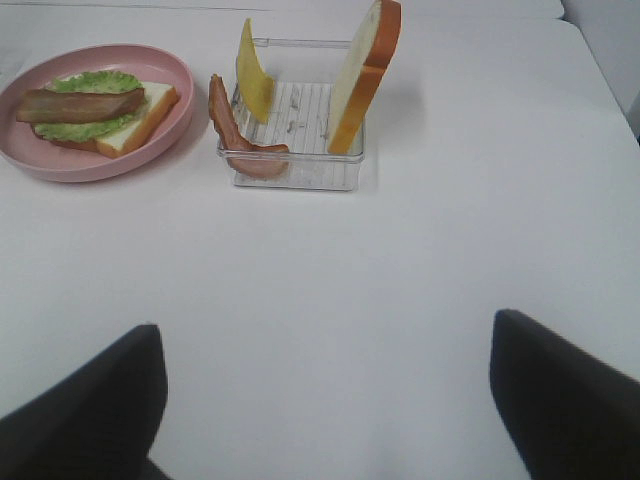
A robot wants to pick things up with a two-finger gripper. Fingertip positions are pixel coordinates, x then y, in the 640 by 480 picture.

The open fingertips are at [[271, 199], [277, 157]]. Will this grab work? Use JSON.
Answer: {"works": true}

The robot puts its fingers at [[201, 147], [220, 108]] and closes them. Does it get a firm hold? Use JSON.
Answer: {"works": false, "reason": "finger_hits_object"}

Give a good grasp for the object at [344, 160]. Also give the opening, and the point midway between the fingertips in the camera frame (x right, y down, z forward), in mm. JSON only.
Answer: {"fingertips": [[189, 126], [245, 117]], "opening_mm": 49, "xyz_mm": [-90, -88, 441]}

